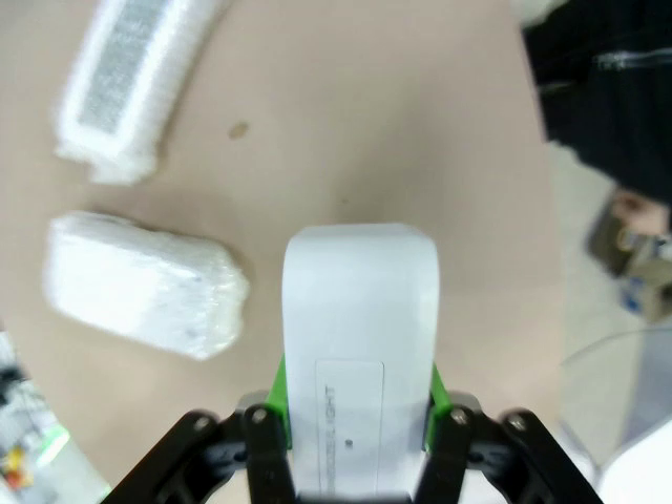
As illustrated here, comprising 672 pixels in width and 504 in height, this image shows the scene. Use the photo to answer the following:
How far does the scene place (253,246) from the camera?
0.300 meters

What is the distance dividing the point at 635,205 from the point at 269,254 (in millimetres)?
475

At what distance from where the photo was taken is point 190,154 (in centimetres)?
27.5

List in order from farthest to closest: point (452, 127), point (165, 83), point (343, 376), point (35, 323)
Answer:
point (35, 323)
point (452, 127)
point (165, 83)
point (343, 376)

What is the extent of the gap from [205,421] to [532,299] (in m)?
0.318

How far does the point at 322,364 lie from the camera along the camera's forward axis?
10.5cm

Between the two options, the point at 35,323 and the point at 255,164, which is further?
the point at 35,323

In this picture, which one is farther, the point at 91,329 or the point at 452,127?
the point at 91,329

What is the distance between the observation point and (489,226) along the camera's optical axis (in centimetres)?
30.2

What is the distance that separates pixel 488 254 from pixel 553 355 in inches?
5.80

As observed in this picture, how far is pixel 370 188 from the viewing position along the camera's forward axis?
0.289m

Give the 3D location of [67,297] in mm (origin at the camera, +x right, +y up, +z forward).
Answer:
(-215, -29, 251)

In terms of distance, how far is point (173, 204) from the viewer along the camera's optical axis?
0.286 meters

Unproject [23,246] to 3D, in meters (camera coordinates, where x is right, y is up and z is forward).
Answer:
(-0.313, 0.015, 0.289)

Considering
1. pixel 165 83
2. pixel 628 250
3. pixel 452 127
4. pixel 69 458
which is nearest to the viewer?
pixel 165 83

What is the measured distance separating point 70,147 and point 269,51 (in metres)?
0.163

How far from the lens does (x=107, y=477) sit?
38.8 centimetres

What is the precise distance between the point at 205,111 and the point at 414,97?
0.159 m

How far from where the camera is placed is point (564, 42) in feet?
1.246

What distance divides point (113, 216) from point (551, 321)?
0.413m

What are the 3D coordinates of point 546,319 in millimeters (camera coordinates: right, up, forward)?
(206, -57, 333)

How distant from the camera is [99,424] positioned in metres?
0.358

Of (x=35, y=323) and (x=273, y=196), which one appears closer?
(x=273, y=196)
